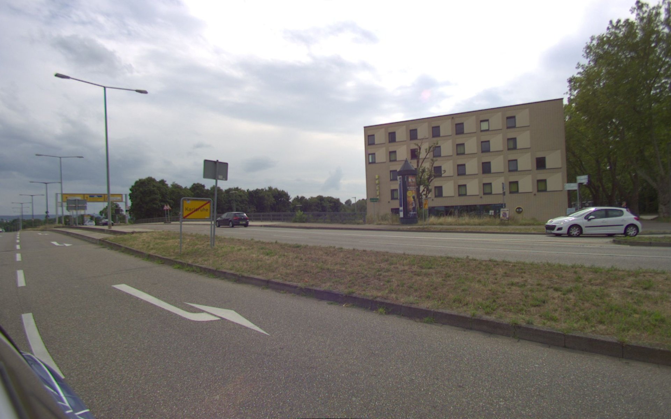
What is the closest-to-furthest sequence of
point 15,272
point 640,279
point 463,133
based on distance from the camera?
point 640,279, point 15,272, point 463,133

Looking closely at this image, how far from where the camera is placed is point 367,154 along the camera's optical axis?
52.8 m

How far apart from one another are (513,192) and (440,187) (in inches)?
356

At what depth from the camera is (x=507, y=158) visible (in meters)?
45.1

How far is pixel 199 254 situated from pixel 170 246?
304cm

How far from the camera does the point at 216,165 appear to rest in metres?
11.5

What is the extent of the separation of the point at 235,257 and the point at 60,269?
16.1ft

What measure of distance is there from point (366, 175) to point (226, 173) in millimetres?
41956

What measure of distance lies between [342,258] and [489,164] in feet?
143

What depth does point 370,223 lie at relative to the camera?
31.7 metres

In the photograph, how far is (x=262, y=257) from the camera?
941 cm

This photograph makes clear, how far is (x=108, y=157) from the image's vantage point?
2503 centimetres

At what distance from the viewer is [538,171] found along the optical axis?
144ft

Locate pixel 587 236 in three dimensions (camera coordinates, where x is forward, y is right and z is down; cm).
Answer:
(1678, 1237, 131)

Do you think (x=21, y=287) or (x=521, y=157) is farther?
(x=521, y=157)

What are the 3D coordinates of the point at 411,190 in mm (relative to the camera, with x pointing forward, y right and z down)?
(28815, 6698, -1414)

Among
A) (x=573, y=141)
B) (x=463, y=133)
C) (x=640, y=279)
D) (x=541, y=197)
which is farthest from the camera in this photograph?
(x=573, y=141)

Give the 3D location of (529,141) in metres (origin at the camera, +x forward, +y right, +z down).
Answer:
(44.20, 25.27, -8.19)

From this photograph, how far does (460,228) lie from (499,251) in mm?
13038

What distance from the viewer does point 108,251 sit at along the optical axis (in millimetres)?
14738

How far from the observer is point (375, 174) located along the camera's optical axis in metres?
52.3

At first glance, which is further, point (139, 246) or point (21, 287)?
point (139, 246)
